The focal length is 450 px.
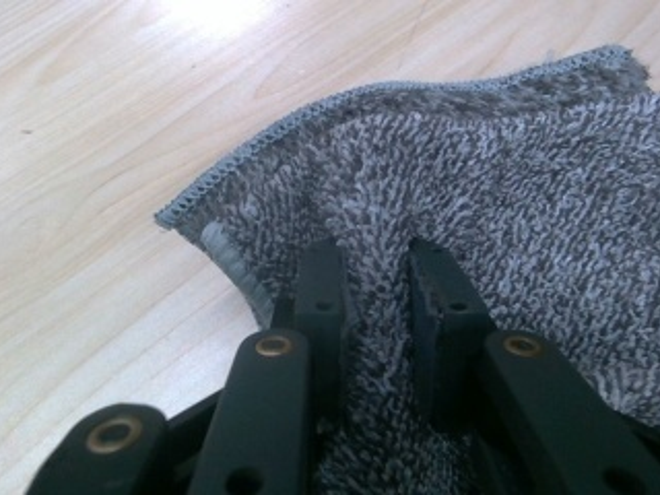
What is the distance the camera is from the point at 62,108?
0.192m

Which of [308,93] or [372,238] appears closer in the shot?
[372,238]

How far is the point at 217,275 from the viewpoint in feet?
0.550

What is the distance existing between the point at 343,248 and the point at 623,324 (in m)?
0.065

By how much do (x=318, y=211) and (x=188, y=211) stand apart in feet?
0.105

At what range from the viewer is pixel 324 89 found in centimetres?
19.2

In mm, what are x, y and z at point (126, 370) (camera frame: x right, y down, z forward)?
(-72, 43, 158)

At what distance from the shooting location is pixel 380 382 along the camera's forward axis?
8.8cm

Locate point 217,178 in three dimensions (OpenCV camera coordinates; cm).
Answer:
(-2.8, -1.8, 11.4)

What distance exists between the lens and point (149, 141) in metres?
0.186

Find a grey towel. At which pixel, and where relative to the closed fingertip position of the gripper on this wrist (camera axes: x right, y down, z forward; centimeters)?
(510, 205), offset (3.6, -1.8, 0.1)

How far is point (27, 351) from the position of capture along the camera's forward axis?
0.526ft

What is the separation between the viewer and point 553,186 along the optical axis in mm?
116

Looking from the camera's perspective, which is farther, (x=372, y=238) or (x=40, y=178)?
(x=40, y=178)

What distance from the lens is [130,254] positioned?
6.73 inches

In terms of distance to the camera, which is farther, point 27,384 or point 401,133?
point 27,384

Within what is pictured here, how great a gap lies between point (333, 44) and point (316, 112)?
9.0cm

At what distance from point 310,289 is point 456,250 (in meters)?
0.044
